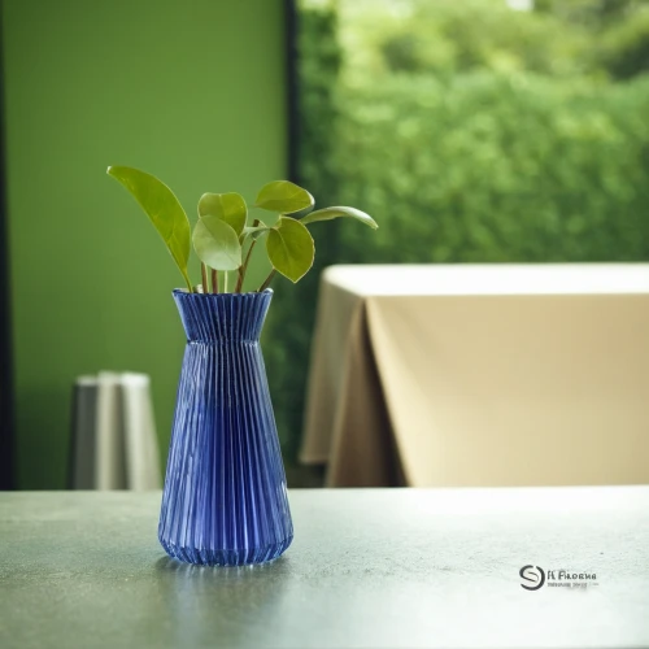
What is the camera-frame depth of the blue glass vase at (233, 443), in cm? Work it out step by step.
Opposite edges: (226, 294), (224, 565)
Real size across the view ≈ 20.0 cm
Size in pixels = √((226 − 224)² + (565 − 294)²) = 271 px
Focal length ≈ 1700 px
Distance from the camera = focal length × real size / size in pixels = 1700 × 20.0 / 271 = 125.5 cm
